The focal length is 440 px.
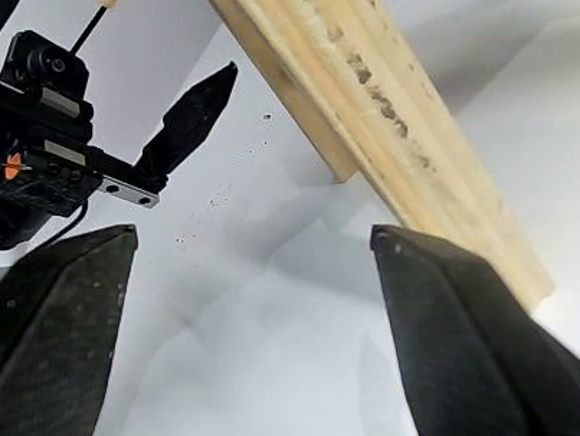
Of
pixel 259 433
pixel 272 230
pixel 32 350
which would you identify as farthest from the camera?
pixel 272 230

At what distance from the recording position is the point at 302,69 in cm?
13.1

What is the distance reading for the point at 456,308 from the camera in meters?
0.066

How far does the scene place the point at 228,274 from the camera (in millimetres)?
389

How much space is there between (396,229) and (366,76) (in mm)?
61

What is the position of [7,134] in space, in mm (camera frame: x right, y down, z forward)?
(-127, -38, 191)

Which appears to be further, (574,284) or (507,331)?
(574,284)

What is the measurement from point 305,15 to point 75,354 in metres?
0.106

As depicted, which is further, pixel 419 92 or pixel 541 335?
pixel 419 92

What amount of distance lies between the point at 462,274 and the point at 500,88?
0.246m

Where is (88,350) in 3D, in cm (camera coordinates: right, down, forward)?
(-3.5, 2.3, 7.5)

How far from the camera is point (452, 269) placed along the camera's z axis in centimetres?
7.2

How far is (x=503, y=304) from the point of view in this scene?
65 millimetres

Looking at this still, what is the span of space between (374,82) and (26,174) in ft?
0.508

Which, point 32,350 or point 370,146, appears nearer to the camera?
point 32,350

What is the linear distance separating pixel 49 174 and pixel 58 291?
0.501 ft

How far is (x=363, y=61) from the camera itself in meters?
0.136

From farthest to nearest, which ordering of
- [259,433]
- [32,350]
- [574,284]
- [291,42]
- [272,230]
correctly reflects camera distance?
[272,230], [259,433], [574,284], [291,42], [32,350]

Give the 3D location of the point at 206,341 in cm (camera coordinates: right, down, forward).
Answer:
(-6.9, 10.3, 36.1)

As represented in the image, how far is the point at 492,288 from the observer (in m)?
0.068

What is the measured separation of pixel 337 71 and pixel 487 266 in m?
0.084

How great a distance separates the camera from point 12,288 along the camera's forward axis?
0.065 meters

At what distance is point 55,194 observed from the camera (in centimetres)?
20.3
